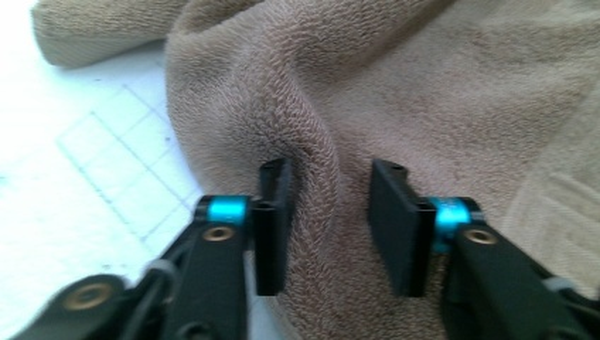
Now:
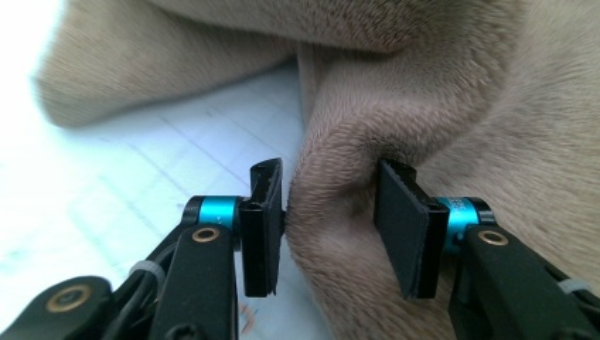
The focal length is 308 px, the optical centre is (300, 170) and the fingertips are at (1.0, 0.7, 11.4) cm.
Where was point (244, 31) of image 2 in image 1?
out of view
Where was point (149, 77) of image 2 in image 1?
[148, 16]
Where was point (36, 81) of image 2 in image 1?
[34, 13]
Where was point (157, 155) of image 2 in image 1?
[148, 93]
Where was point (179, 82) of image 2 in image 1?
[173, 24]
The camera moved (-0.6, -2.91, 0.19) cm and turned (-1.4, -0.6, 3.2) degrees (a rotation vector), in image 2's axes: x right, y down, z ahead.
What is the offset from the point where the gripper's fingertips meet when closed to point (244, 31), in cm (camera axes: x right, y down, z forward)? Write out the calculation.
In image 1: out of view, so can't triangulate
Depth ~ 15.2 cm
Right of the camera = (x - centre x) * depth / focal length = (244 - 300) * 15.2 / 308 = -2.8 cm
Down from the camera = (y - centre y) * depth / focal length = (31 - 170) * 15.2 / 308 = -6.9 cm
From the fingertips = (right, down, depth) - fingertips = (-2.8, -6.9, 15.2) - (1.0, 0.7, 11.4) = (-3.8, -7.6, 3.8) cm
Between the fingers? no
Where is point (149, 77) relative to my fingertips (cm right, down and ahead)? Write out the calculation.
In image 1: (148, 16)
Lens distortion: small
Corrected for the turn = (148, 16) rotated by (1.4, 0.6, -3.2) degrees = (142, 16)
Parallax in y = 16 - 77 = -61 px
Pixels from centre = 16 - 170 = -154 px
Depth = (focal length * move down - pixels from centre * move ahead) / parallax = (308 * (-2.91) - (-154) * 0.19) / (-61) = (-896.28 - (-29.26)) / (-61) = -867.02 / (-61) = 14.2 cm
Right of the camera = (x - centre x) * depth / focal length = (149 - 300) * 14.2 / 308 = -7.0 cm
Down from the camera = (y - centre y) * depth / focal length = (77 - 170) * 14.2 / 308 = -4.3 cm
From the fingertips = (right, down, depth) - fingertips = (-7.0, -4.3, 14.2) - (1.0, 0.7, 11.4) = (-8.0, -5.0, 2.8) cm
Between the fingers? no
